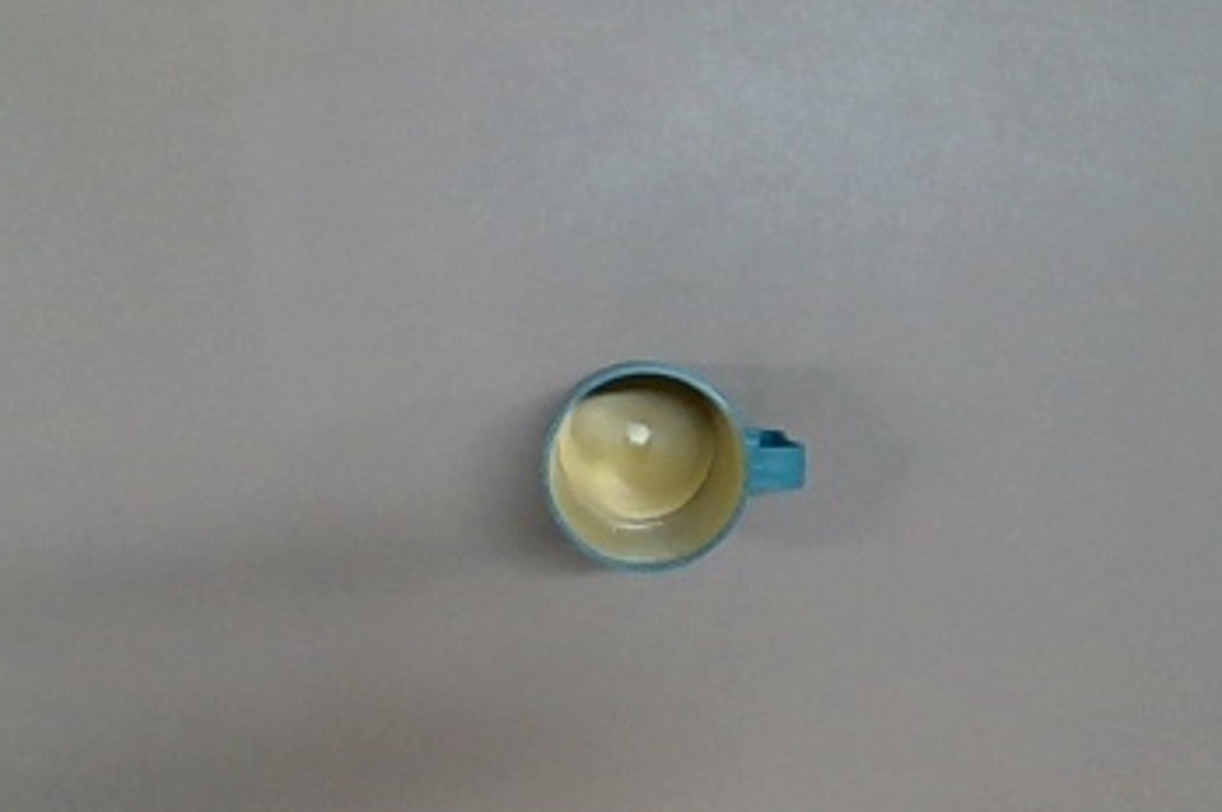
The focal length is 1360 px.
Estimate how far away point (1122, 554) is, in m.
0.634
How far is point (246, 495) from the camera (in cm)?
63.9
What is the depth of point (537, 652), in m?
0.652
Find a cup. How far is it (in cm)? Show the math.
Position in the image: (656, 463)
Edges: (562, 411), (733, 527)
Size in pixels = √((733 − 562)² + (527 − 411)²) = 207 px
Real size ≈ 9.7 cm
Depth = focal length × real size ÷ size in pixels = 1360 × 9.7 ÷ 207 = 63.7 cm
